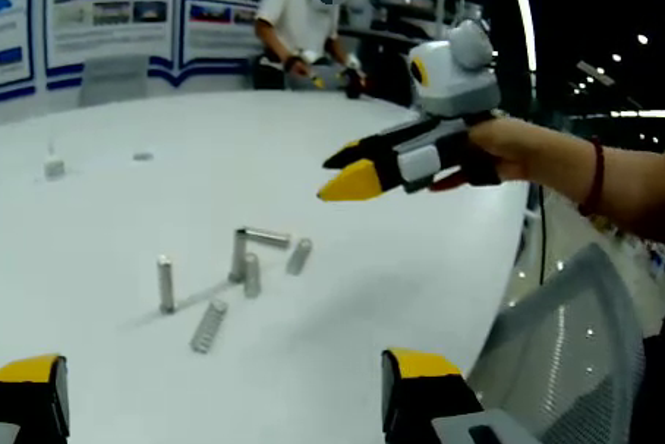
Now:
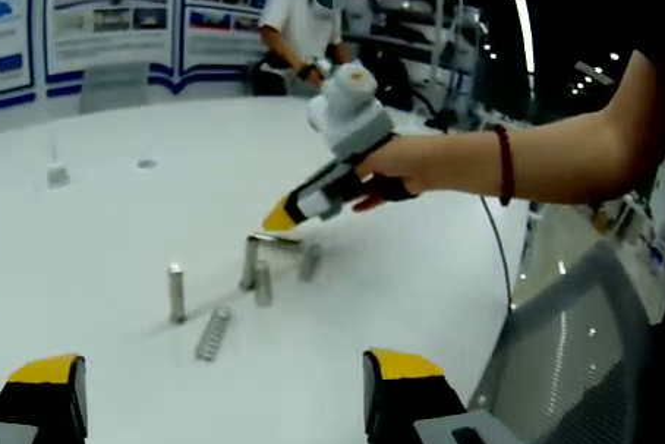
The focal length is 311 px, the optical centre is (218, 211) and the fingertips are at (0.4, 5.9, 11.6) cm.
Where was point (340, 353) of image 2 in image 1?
[329, 346]
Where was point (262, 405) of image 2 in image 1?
[252, 396]
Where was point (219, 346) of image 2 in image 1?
[213, 339]
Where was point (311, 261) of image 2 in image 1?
[300, 254]
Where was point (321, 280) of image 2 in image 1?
[311, 273]
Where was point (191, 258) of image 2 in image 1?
[181, 251]
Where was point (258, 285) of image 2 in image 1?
[247, 277]
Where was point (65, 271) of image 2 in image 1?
[59, 264]
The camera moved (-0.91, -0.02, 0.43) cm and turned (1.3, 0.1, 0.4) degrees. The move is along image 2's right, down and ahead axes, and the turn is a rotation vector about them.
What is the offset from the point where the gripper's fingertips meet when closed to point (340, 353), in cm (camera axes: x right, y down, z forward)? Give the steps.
Match in image 1: (329, 346)
Lens distortion: too large to triangulate
Depth by eye: about 23.0 cm
Right of the camera: about 10.4 cm
Down from the camera: about 12.1 cm
From the fingertips = (right, down, depth) - fingertips = (10.4, 12.1, 23.0) - (0.4, 5.9, 11.6) = (10.0, 6.2, 11.4) cm
Between the fingers? no
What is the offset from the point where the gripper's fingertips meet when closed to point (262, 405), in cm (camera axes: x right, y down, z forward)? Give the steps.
Match in image 1: (252, 396)
Lens distortion: too large to triangulate
Depth by eye: about 19.2 cm
Right of the camera: about 3.2 cm
Down from the camera: about 14.0 cm
From the fingertips = (right, down, depth) - fingertips = (3.2, 14.0, 19.2) - (0.4, 5.9, 11.6) = (2.8, 8.1, 7.6) cm
Between the fingers? no
